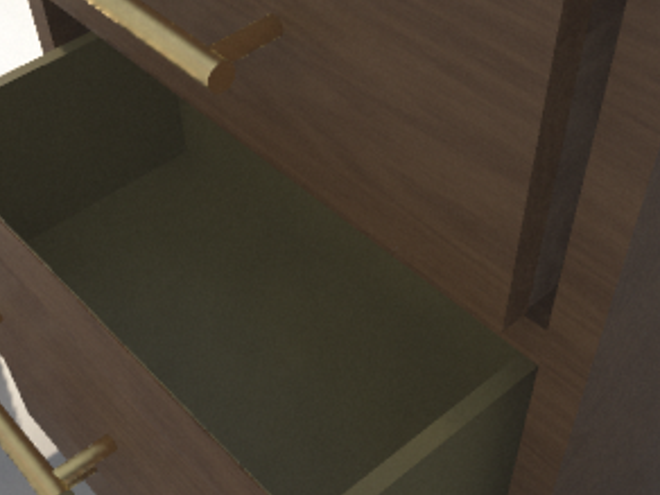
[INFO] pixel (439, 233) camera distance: 0.311 m
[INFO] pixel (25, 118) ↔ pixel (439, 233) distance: 0.284 m
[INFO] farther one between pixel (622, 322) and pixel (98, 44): Pixel (98, 44)
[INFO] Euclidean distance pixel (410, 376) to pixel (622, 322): 0.190 m
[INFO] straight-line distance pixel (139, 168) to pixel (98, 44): 0.090 m
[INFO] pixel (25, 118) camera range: 0.509 m
